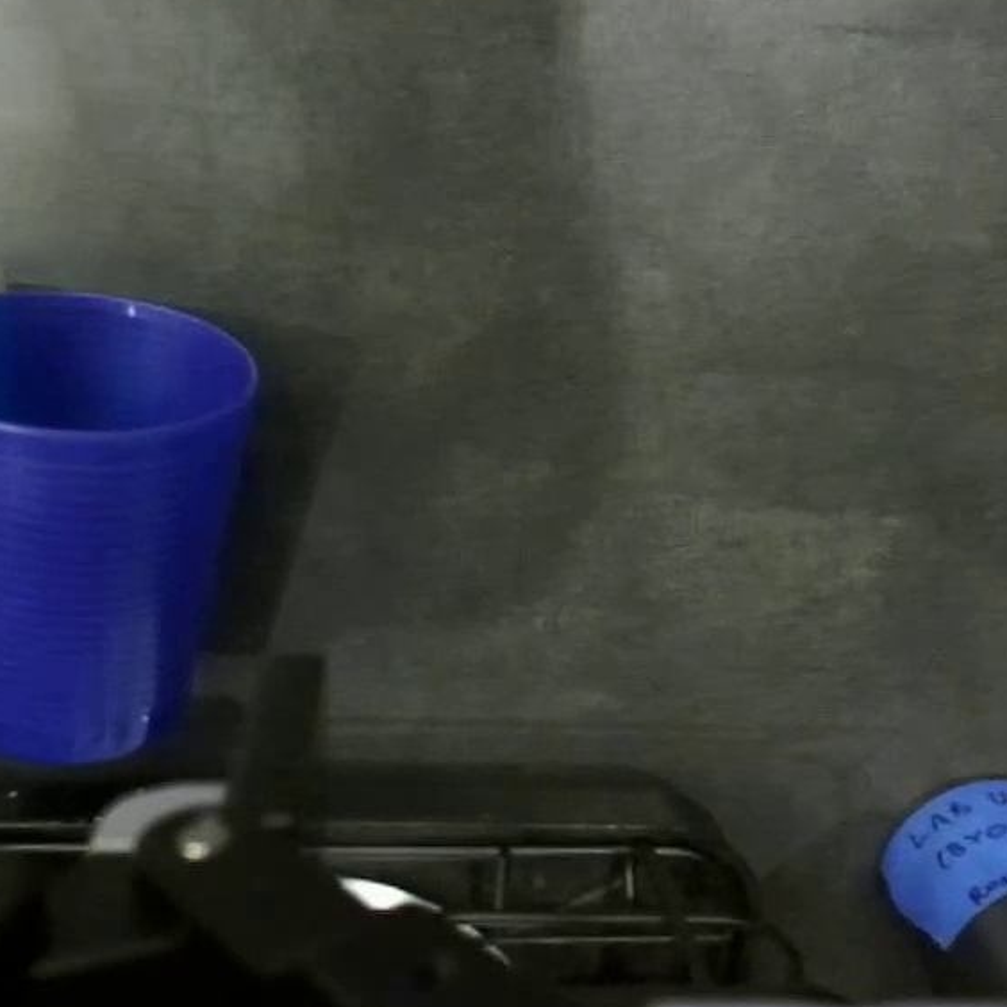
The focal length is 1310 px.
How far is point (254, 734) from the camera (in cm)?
13.4
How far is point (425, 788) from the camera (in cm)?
38.5
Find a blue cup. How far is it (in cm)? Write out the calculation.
Position in the image: (68, 395)
Edges: (71, 293), (71, 761)
Apparent size = 761 - 293 = 468 px
Actual size: about 11.3 cm
Distance = focal length * actual size / apparent size = 1310 * 11.3 / 468 = 31.6 cm
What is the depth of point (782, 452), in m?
0.36
